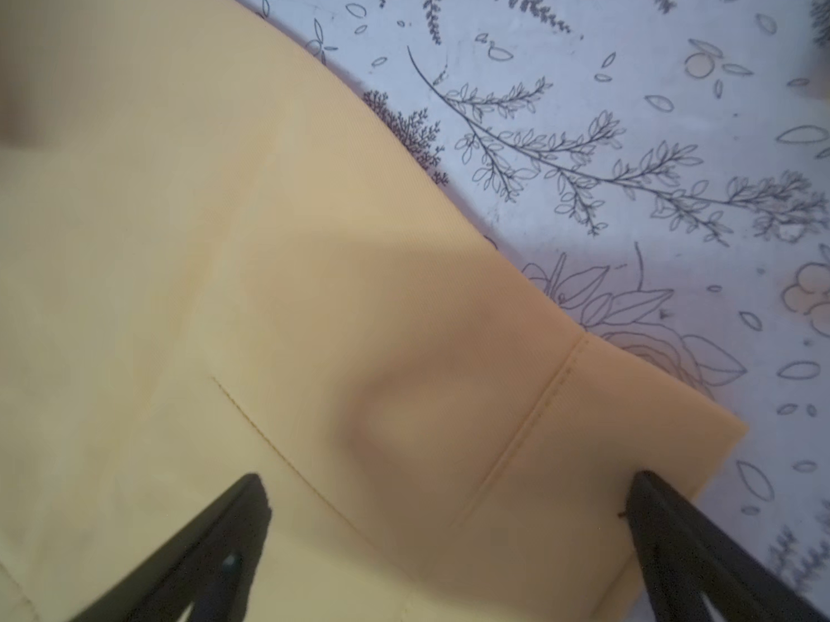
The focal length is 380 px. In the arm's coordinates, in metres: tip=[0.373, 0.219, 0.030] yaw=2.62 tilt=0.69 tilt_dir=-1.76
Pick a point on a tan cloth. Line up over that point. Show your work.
Tan cloth: at (214, 297)
Where the gripper would land: (464, 479)
Error right in the picture ~ -0.086 m
Error up in the picture ~ 0.052 m
Picture right, in the arm's axes = (cos(yaw), sin(yaw)) = (cos(2.62), sin(2.62)) = (-0.867, 0.498)
Picture up, in the arm's axes = (-sin(yaw), cos(yaw)) = (-0.498, -0.867)
Move = error right * picture right + error up * picture up = -0.086 * (-0.867, 0.498) + 0.052 * (-0.498, -0.867) = (0.049, -0.088) m
Goal = tip + move = (0.373, 0.219) + (0.049, -0.088) = (0.422, 0.131) m
Length of the move = sqrt(0.049**2 + (-0.088)**2) = 0.101 m
Lined up before the move (within 0.02 m)? 0.101 >= 0.02, so no
